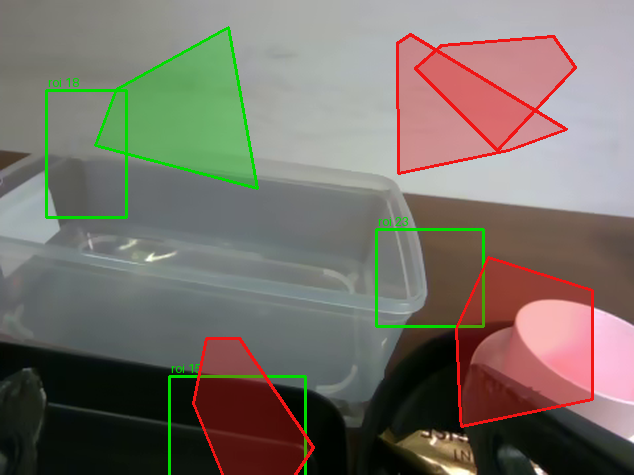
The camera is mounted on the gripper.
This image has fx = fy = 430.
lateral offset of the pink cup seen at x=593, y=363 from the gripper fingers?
Right by 20.9 cm
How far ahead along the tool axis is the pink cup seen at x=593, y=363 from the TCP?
13.2 cm
